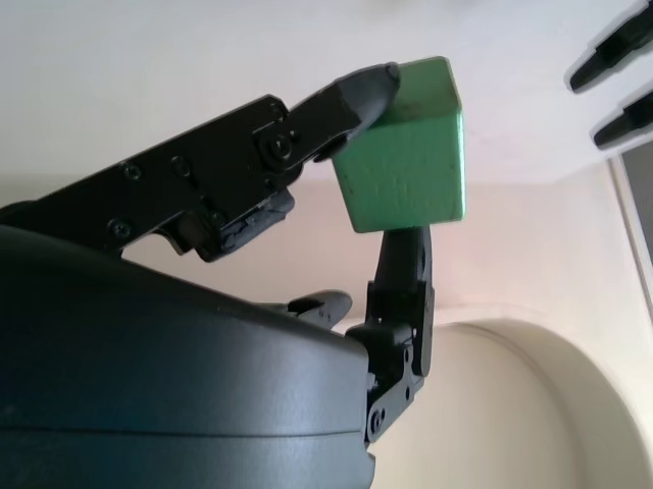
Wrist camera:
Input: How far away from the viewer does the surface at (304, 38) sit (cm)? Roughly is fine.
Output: 35cm
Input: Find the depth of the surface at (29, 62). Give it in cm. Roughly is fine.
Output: 34cm
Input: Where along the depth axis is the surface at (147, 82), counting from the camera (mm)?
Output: 384mm
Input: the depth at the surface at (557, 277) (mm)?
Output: 937mm
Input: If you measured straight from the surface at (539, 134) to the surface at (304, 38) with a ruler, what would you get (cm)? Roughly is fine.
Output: 43cm
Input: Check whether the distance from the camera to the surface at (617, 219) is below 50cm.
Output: no
